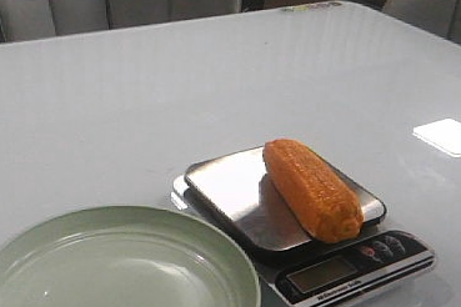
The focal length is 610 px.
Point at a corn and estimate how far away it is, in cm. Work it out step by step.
Pixel: (321, 201)
Endpoints: (288, 205), (335, 173)
Apparent span = sqrt((335 - 288)^2 + (205 - 173)^2) = 57 px
Physical span: about 4.6 cm
Depth = focal length * physical span / apparent span = 610 * 4.6 / 57 = 49.2 cm
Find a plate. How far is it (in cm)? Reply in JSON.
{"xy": [58, 292], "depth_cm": 45.2}
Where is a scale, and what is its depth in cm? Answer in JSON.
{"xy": [321, 278], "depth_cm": 46.2}
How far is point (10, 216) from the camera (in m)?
0.540
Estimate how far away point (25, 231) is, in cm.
47.3
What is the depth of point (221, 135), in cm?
69.0
